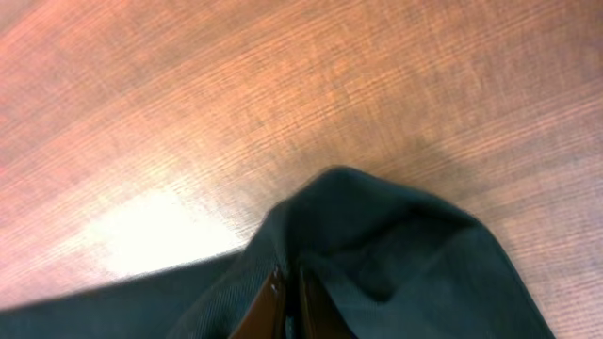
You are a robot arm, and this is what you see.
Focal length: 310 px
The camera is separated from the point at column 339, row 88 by 0.150 meters.
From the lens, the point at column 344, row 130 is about 0.148 meters away.
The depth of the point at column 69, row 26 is 0.202 meters.
